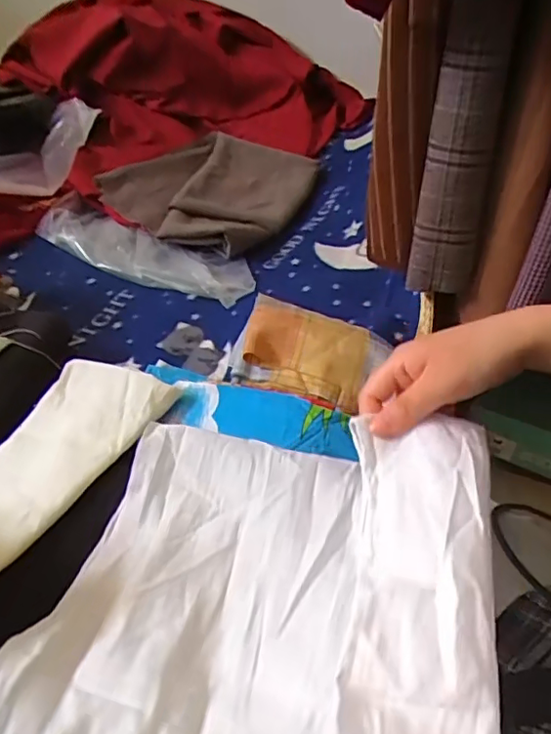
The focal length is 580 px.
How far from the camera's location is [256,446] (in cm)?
45.7

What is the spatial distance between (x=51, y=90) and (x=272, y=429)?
71.7 centimetres

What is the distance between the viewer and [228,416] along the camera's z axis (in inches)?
21.36

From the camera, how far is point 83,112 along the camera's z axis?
2.623ft

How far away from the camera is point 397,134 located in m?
0.532

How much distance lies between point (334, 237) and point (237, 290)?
0.182m

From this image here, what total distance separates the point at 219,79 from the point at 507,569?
968mm

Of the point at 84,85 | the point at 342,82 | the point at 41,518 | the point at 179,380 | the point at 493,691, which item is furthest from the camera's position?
the point at 342,82

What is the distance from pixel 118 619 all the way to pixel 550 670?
0.876 feet

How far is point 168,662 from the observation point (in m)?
0.337

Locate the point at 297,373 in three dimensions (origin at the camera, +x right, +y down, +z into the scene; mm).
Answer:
(22, 6, 571)

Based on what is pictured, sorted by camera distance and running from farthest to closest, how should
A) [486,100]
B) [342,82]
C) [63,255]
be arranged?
[342,82]
[63,255]
[486,100]

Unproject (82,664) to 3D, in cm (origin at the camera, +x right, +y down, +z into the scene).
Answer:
(-11.2, 17.3, 33.4)

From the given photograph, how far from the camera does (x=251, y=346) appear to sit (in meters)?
0.568

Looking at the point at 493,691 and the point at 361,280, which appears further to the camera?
the point at 361,280

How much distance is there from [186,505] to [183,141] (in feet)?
2.379

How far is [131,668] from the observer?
33.4 centimetres

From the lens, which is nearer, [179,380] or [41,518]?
[41,518]

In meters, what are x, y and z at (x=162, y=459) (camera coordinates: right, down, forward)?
(-0.092, 0.075, 0.469)

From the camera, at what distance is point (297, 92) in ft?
3.328

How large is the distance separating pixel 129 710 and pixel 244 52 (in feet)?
3.224

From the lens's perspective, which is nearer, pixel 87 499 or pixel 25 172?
pixel 87 499

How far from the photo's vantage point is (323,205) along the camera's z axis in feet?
2.862
